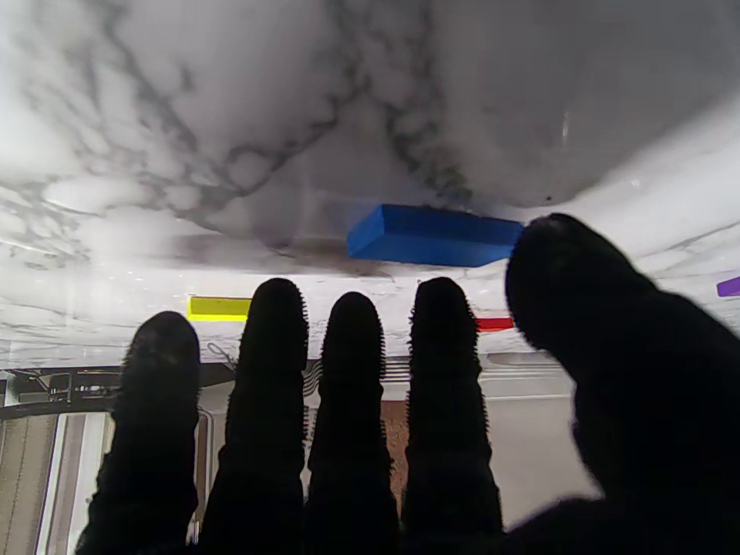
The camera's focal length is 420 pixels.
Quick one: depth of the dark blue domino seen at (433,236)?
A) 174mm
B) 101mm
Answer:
B
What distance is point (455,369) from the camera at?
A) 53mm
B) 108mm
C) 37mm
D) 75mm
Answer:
B
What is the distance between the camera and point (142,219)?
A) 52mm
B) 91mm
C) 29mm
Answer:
B
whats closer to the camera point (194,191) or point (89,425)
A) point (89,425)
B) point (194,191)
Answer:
B
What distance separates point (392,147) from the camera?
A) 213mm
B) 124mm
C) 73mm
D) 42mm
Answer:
C
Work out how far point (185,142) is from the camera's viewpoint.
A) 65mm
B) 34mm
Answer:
A
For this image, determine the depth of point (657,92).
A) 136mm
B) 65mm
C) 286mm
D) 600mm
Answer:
B
